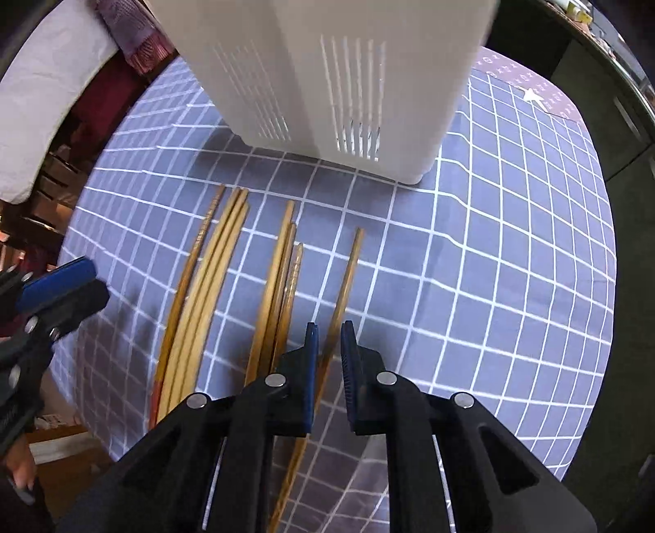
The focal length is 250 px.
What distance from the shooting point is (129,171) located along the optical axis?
18.7cm

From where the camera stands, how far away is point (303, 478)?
119mm

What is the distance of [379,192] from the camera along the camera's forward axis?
0.15m

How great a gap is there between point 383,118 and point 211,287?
135mm

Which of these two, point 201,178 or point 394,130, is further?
point 201,178

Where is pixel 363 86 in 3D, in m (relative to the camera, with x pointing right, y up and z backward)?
(0.015, 0.073, -0.080)

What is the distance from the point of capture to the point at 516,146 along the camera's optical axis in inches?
5.68

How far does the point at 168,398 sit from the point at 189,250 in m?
0.11

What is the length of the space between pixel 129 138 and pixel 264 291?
26.9cm

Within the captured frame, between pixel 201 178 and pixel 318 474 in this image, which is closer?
pixel 318 474

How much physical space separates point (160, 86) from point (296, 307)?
1.162 ft

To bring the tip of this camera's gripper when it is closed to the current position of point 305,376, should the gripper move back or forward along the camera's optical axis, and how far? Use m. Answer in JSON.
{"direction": "back", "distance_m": 0.045}

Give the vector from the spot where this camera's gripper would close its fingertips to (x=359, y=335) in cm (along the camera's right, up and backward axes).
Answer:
(1.8, 0.1, -0.5)

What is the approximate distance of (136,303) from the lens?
0.15 metres

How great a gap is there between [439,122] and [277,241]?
10.9cm

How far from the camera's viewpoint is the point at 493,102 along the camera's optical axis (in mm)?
155

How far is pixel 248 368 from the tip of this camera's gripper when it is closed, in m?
0.05

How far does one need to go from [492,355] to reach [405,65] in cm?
15.3

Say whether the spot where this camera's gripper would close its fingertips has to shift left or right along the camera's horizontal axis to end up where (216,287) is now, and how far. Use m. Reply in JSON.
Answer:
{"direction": "left", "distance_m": 0.069}

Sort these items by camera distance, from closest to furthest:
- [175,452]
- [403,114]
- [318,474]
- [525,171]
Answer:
[175,452] < [403,114] < [318,474] < [525,171]

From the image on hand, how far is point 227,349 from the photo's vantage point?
14.1cm

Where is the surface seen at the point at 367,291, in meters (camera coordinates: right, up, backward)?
(0.023, -0.012, -0.138)

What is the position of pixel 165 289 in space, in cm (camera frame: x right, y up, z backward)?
(-11.4, -1.4, -15.4)

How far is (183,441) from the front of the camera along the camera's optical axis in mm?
49

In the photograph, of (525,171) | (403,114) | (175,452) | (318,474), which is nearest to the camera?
(175,452)

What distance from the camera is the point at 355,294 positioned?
138 mm

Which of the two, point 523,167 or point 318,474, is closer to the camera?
point 318,474
